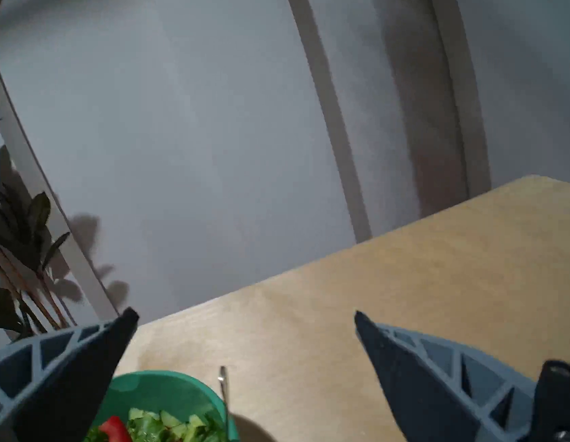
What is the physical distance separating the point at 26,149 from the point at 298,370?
1.582m

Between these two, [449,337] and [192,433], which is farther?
[449,337]

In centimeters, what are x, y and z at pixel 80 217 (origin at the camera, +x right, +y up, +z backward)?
(-98.7, 1.9, -146.8)

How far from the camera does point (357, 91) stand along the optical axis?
161.6 cm

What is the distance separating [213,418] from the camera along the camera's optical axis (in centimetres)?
24.5

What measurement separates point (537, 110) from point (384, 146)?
0.862 metres

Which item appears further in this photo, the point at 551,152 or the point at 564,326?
the point at 551,152

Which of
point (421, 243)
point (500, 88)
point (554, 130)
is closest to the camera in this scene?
point (421, 243)

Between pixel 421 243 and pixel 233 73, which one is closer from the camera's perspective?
pixel 421 243

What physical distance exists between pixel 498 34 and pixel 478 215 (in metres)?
1.520

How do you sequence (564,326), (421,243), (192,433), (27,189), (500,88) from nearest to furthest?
(192,433), (564,326), (421,243), (27,189), (500,88)

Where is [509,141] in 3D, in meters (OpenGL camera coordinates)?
(1.148, 0.404, -1.642)

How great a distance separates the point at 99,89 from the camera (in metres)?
1.343

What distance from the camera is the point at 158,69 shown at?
4.530 feet

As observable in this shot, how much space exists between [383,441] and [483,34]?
1840mm

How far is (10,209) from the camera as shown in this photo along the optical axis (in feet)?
3.724

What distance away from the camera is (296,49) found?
4.356ft

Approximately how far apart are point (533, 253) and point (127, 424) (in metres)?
0.483

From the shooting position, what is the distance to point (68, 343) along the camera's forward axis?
0.077m

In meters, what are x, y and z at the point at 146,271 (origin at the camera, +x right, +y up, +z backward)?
(-0.707, -0.259, -1.614)

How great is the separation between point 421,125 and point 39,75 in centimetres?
186.5

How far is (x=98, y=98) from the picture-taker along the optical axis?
4.434 feet

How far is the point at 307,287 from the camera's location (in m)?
0.479
